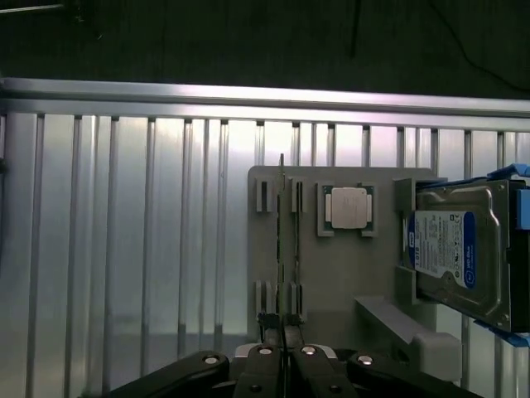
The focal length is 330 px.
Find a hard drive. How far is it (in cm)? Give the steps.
Position in the image: (468, 245)
Edges: (466, 181), (468, 315)
Span in pixels = √((468 - 466)² + (315 - 181)²) = 134 px
Real span ≈ 10.3 cm
Depth = focal length · real span / span in pixels = 330 · 10.3 / 134 = 25.4 cm
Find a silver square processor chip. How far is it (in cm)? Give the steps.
Position in the image: (350, 207)
Edges: (351, 187), (351, 228)
Span in pixels = 228 - 187 = 41 px
Real span ≈ 4.2 cm
Depth = focal length · real span / span in pixels = 330 · 4.2 / 41 = 33.8 cm
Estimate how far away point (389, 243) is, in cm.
35.6
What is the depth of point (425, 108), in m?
0.37
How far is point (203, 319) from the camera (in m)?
0.35
